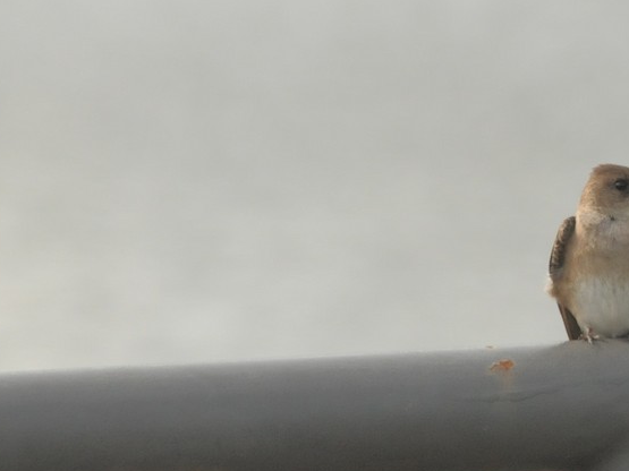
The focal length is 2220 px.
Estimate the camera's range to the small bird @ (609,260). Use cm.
~109.0 cm
